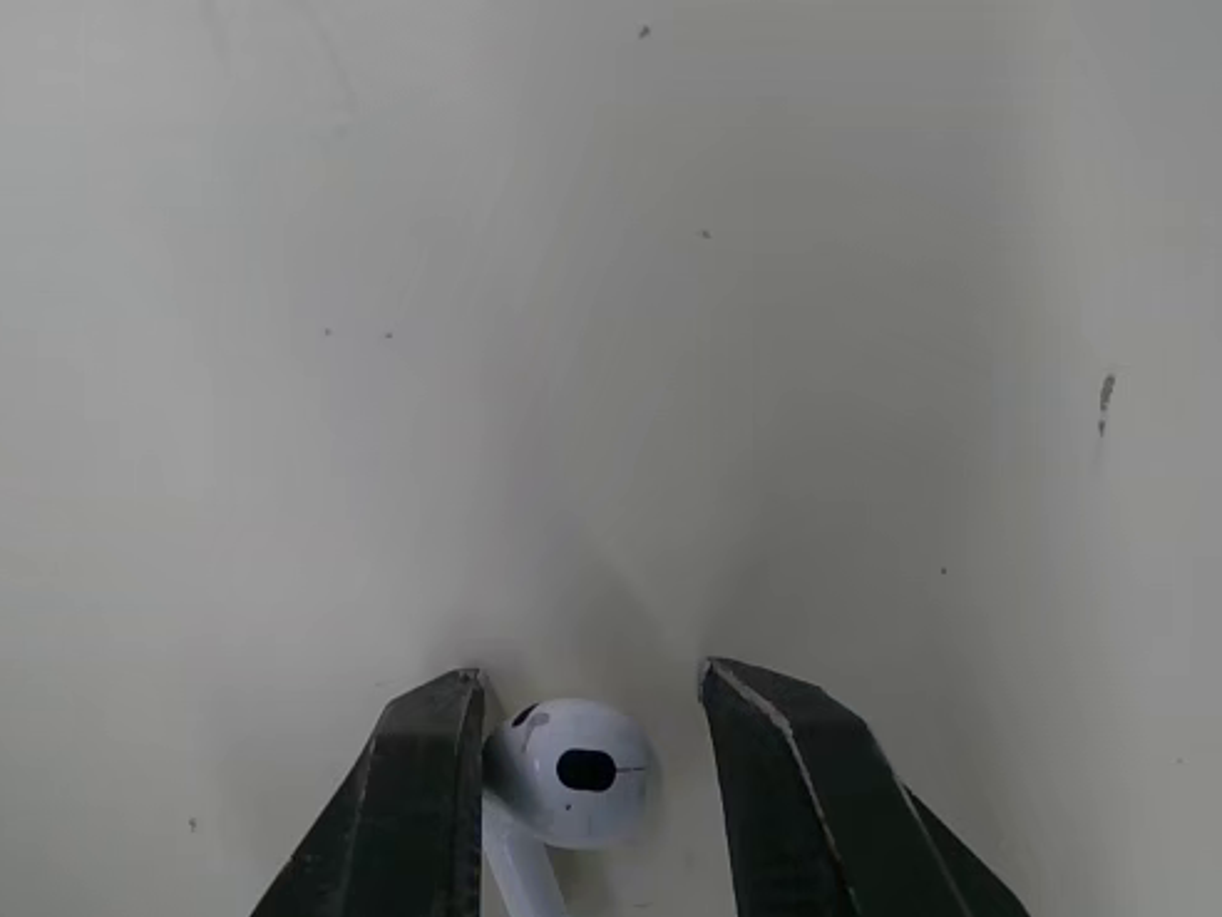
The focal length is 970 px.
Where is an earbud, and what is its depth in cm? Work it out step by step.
Position in the image: (567, 769)
Endpoints: (499, 891), (606, 707)
Span in the image = sqrt((606 - 499)^2 + (891 - 707)^2) = 213 px
Physical span ≈ 2.3 cm
Distance = focal length * physical span / span in the image = 970 * 2.3 / 213 = 10.5 cm
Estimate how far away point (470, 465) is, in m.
0.098
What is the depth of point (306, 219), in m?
0.093
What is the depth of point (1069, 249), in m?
0.097
